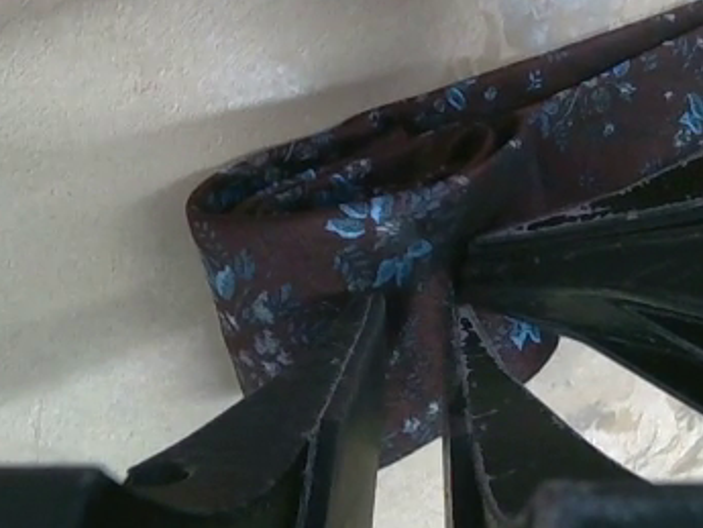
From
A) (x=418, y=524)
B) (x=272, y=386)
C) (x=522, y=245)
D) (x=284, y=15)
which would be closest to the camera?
(x=272, y=386)

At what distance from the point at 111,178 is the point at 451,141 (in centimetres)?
7.7

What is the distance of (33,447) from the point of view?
0.624 feet

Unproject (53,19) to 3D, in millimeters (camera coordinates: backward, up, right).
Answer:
(-161, 49, -58)

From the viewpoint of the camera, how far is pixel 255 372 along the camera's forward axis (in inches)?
6.53

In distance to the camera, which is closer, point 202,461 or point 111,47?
point 202,461

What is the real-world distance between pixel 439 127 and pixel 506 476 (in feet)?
0.437

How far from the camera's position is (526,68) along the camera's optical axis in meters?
0.199

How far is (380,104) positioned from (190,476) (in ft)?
0.435

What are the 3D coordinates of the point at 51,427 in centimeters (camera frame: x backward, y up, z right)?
(-19.0, -3.6, -6.6)

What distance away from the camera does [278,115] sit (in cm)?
18.4

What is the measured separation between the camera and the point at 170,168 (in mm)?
179

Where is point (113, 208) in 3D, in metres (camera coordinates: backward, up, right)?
(-0.178, 0.012, -0.051)

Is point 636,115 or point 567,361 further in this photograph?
point 567,361

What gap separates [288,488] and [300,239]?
3.35 inches

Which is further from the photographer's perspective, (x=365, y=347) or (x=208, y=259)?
(x=208, y=259)

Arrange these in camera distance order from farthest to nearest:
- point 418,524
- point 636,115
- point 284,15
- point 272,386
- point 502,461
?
1. point 418,524
2. point 636,115
3. point 284,15
4. point 272,386
5. point 502,461

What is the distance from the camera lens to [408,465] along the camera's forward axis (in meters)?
0.233

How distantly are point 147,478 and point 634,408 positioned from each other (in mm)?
220

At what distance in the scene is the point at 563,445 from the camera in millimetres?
81

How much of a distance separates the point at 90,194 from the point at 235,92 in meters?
0.037

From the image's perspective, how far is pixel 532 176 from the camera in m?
0.192

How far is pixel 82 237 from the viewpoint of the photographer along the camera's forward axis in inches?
7.00
